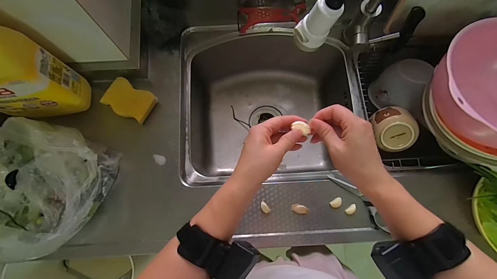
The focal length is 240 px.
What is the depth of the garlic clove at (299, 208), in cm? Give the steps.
Edges: (291, 207), (308, 211)
Real size ~ 3.6 cm
Size in pixels = sqrt((308 - 291)**2 + (211 - 207)**2) = 17 px
Distance = focal length * real size / size in pixels = 240 * 3.6 / 17 = 50.8 cm
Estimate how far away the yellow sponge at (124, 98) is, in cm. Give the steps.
Edges: (107, 89), (150, 112)
Real size ~ 11.0 cm
Size in pixels = sqrt((150 - 107)**2 + (112 - 89)**2) = 49 px
Distance = focal length * real size / size in pixels = 240 * 11.0 / 49 = 53.9 cm
